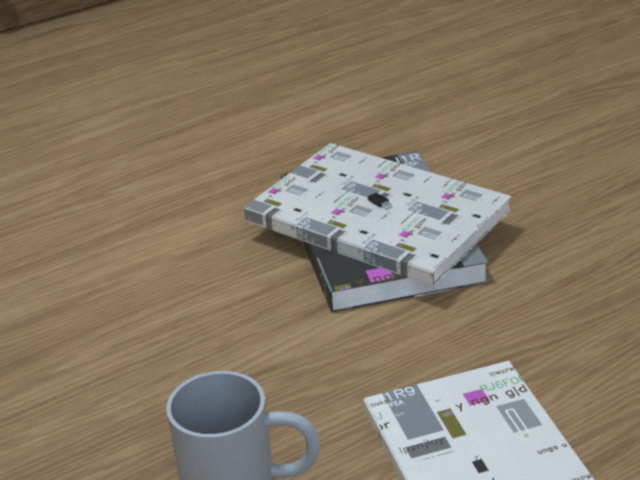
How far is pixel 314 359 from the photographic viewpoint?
1.006 m

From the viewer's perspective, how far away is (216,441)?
31.81 inches

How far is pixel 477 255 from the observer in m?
1.080

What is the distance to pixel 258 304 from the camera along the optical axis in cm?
107.7

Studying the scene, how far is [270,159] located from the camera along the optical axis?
1299 millimetres

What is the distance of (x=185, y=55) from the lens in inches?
60.72

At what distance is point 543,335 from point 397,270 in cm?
14.2

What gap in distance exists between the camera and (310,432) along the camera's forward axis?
33.07 inches

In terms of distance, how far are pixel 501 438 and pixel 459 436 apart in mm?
32

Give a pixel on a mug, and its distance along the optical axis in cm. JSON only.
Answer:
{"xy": [238, 447], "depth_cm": 81.7}

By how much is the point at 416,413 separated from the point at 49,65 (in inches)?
32.97

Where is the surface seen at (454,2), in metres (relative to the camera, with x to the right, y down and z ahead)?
(0.187, -0.330, 1.635)

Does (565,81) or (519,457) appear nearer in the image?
(519,457)

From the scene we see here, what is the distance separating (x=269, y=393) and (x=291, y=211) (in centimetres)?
22.3

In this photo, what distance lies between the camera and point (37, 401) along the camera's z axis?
0.983 metres

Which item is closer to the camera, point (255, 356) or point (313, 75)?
point (255, 356)

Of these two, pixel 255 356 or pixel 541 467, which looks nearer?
pixel 541 467

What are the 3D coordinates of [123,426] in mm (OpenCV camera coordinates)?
(-159, 151, 951)
